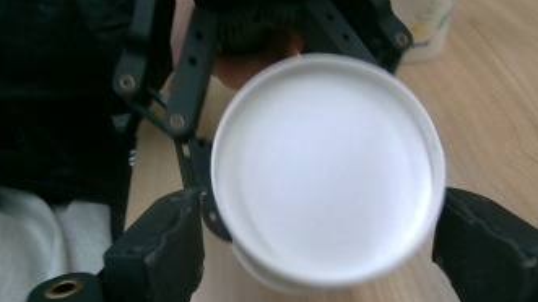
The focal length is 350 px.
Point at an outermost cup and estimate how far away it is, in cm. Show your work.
Pixel: (327, 155)
Edges: (290, 59), (363, 279)
Apparent size = sqrt((363 - 290)^2 + (279 - 59)^2) = 232 px
Real size ≈ 5.7 cm
Distance = focal length * real size / apparent size = 350 * 5.7 / 232 = 8.6 cm
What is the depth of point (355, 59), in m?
0.14
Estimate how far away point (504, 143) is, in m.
0.25
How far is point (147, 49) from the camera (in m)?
0.13
